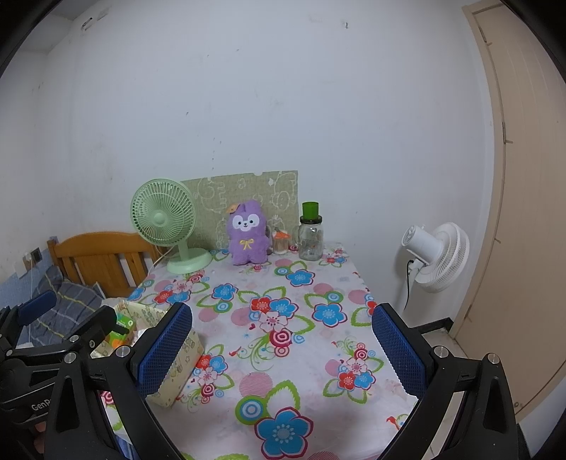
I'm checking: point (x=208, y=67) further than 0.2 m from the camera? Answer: yep
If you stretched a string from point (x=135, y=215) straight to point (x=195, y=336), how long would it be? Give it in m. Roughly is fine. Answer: 0.44
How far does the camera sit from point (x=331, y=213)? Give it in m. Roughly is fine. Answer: 0.82
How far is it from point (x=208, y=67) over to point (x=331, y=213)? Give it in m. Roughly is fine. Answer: 0.75
